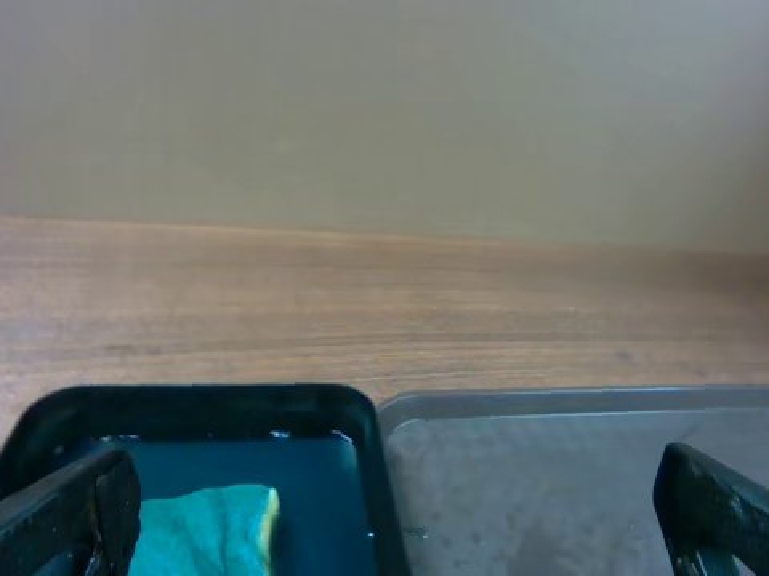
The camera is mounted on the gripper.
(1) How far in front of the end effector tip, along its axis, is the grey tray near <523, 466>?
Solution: 18.1 cm
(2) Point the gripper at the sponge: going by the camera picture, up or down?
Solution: Down
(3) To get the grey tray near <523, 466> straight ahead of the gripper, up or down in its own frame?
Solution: Down
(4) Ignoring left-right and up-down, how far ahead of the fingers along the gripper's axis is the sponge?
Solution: 9.0 cm
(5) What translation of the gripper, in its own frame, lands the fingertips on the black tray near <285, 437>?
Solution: Left 6.8 cm / down 15.0 cm / forward 17.6 cm
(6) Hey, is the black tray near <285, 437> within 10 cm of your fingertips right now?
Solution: Nope
